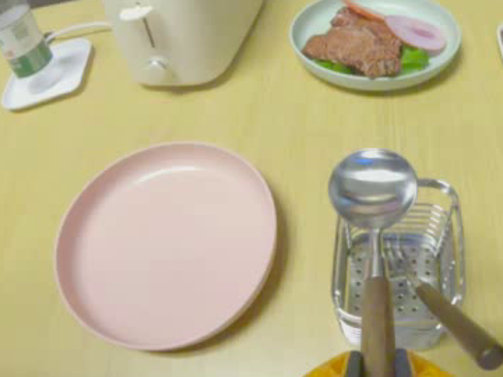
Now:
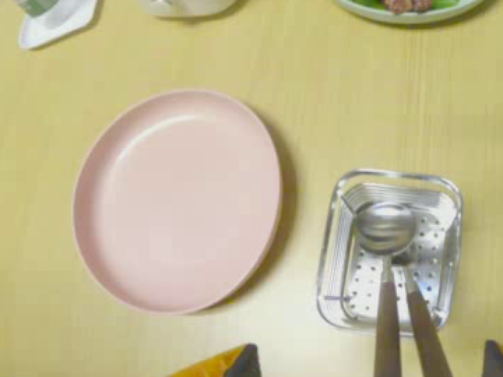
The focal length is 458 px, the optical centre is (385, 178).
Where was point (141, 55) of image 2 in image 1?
[129, 117]
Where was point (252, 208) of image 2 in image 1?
[247, 248]
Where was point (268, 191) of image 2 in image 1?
[265, 233]
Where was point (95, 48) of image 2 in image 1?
[79, 112]
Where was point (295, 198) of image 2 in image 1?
[287, 242]
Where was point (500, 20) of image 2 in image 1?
[459, 85]
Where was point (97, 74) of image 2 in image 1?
[83, 133]
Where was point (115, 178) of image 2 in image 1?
[102, 222]
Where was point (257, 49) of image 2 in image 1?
[243, 114]
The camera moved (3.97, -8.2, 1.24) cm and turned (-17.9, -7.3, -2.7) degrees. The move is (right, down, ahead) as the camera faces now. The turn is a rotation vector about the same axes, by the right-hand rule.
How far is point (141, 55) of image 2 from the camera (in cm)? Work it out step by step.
In image 1: (129, 117)
Lens distortion: too large to triangulate
Depth by eye ≈ 43.8 cm
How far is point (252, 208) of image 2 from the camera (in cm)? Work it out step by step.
In image 1: (247, 248)
Lens distortion: too large to triangulate
Depth by eye ≈ 36.0 cm
